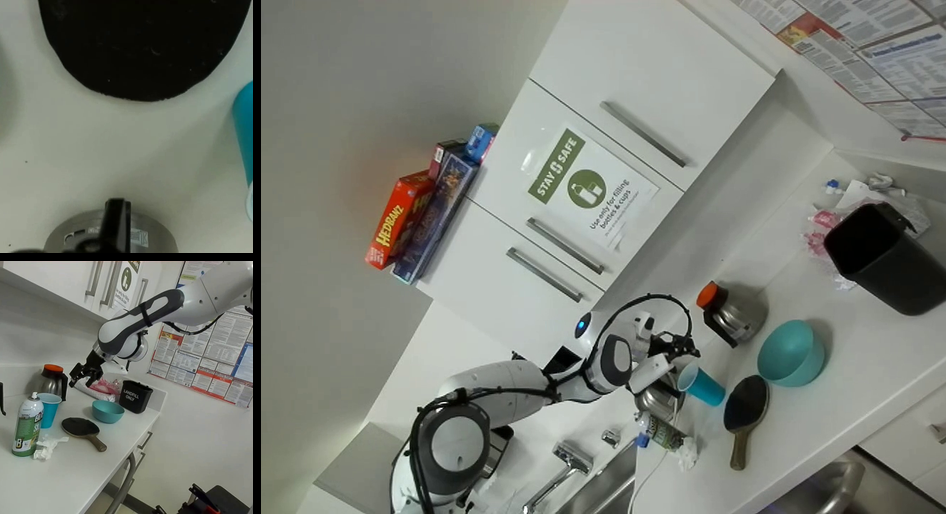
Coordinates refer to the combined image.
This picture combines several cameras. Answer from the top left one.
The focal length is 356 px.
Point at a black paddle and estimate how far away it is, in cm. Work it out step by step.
Pixel: (145, 49)
Opposite edges: (53, 49), (230, 49)
Size in pixels = 230 - 53 = 177 px
Physical size ≈ 14.2 cm
Depth = focal length * physical size / size in pixels = 356 * 14.2 / 177 = 28.6 cm
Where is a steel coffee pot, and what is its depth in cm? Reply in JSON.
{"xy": [157, 244], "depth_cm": 39.1}
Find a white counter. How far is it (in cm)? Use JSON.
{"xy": [58, 162], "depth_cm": 37.3}
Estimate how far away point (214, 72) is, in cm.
30.9
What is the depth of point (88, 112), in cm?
33.3
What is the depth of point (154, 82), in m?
0.306
